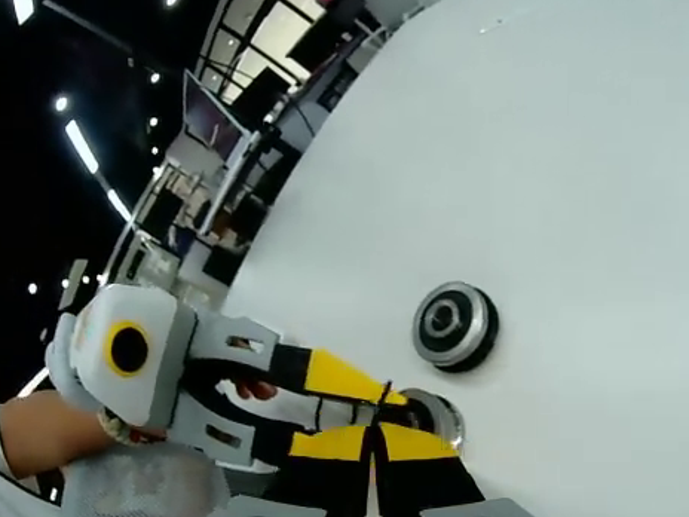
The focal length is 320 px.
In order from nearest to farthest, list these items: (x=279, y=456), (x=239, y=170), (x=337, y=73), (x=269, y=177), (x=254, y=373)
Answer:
1. (x=279, y=456)
2. (x=254, y=373)
3. (x=239, y=170)
4. (x=337, y=73)
5. (x=269, y=177)

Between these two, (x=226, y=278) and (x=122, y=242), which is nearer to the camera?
(x=226, y=278)

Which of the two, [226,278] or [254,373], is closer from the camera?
[254,373]

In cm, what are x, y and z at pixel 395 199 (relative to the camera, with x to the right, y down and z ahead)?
(4.4, -5.1, 26.6)

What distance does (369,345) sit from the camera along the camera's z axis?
0.659 ft

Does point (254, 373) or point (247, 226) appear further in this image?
point (247, 226)

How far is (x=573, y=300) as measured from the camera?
107 millimetres

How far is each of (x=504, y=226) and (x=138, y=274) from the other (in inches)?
216.39

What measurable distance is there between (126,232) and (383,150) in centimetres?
559.9

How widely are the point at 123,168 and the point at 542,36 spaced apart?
5195 millimetres

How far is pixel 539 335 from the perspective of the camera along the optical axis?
0.113m

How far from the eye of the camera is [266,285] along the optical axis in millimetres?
426

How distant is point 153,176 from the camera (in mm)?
4510

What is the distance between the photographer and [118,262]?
4.394 m

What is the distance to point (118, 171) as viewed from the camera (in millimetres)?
3688

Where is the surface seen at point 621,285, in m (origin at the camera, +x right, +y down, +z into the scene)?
(0.112, 0.010, 0.090)

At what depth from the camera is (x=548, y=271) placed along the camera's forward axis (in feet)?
0.406

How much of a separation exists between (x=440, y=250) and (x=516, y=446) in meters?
0.126

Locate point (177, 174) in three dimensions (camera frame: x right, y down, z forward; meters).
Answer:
(-2.769, -1.387, 4.526)

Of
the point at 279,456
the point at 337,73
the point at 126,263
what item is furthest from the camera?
the point at 126,263

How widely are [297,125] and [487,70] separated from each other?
6.472 feet

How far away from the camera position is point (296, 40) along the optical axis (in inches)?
117.80

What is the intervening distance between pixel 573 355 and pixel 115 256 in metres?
5.863
